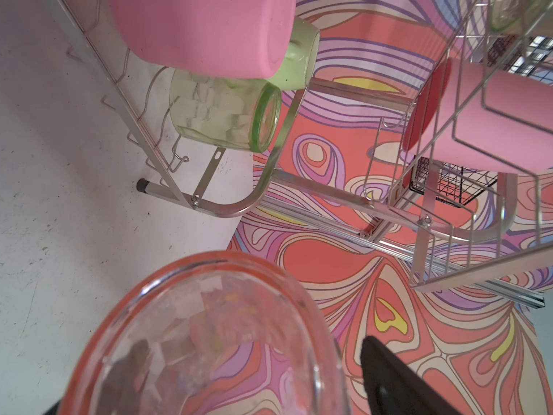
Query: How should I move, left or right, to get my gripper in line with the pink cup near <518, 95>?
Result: right
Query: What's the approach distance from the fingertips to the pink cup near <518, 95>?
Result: 13.2 centimetres
